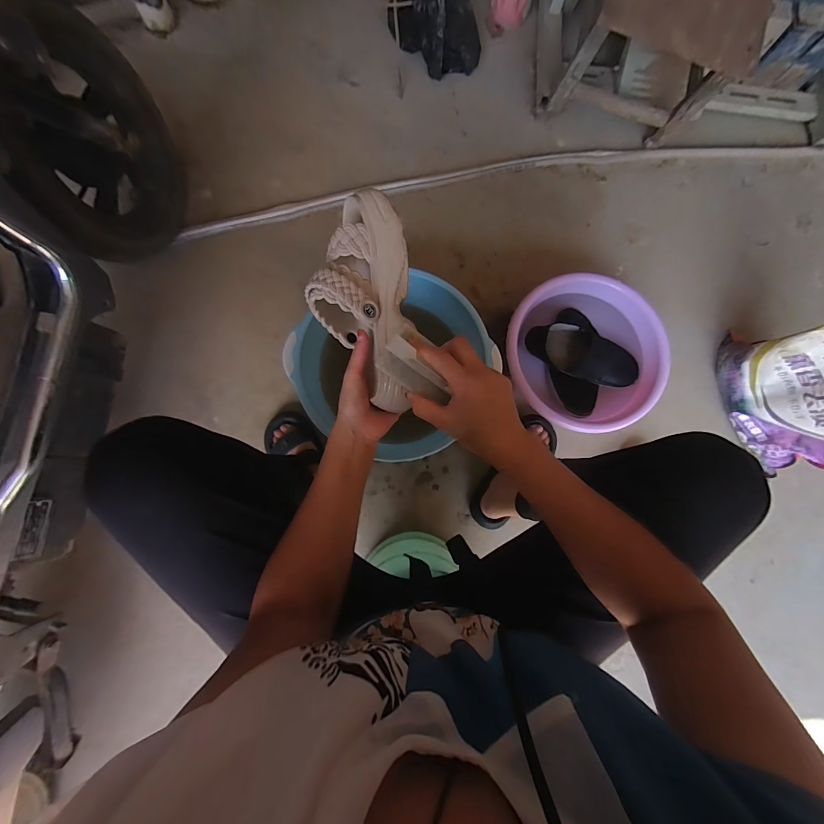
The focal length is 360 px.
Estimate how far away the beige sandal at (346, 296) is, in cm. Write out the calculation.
Endpoints: (373, 190), (374, 404)
Physical span ≈ 25.8 cm
Apparent span = √((374 - 373)² + (404 - 190)²) = 214 px
Distance from the camera = focal length × physical span / apparent span = 360 × 25.8 / 214 = 43.4 cm
